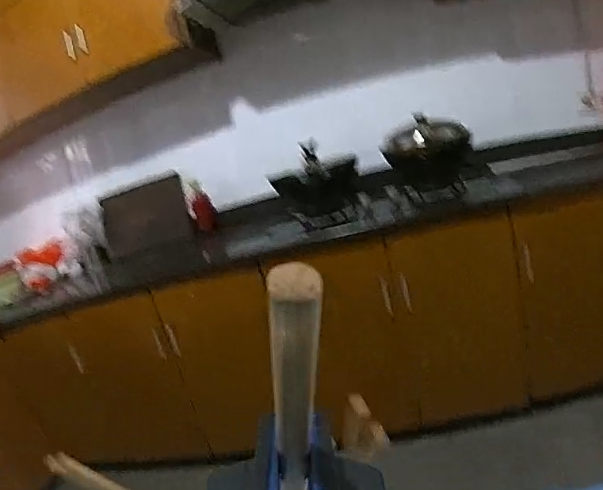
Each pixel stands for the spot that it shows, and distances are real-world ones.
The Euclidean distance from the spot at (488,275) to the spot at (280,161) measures 98 cm.
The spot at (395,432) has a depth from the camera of 156 cm.
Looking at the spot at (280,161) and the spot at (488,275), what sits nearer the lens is the spot at (488,275).
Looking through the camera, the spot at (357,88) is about 187 cm away.
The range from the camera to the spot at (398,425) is 154 cm.
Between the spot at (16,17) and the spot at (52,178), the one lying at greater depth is the spot at (52,178).
